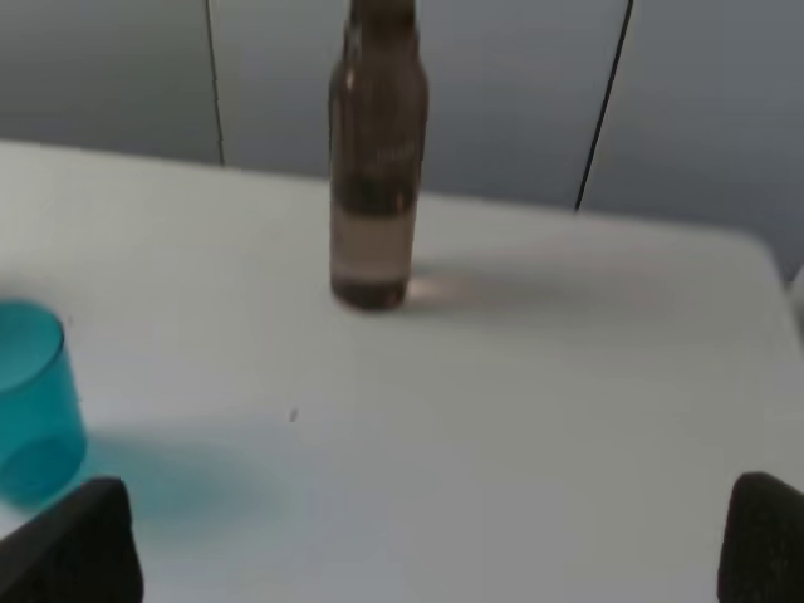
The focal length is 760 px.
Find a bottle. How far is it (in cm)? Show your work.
Location: (374, 165)
Opposite edges: (329, 155), (422, 155)
Size in the image = 422 - 329 = 93 px
Physical size ≈ 6.3 cm
Distance from the camera = focal length * physical size / size in the image = 760 * 6.3 / 93 = 51.5 cm
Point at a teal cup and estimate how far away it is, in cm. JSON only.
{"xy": [32, 400], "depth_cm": 38.3}
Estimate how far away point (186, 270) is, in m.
0.587
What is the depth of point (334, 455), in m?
0.477
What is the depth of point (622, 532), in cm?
46.1
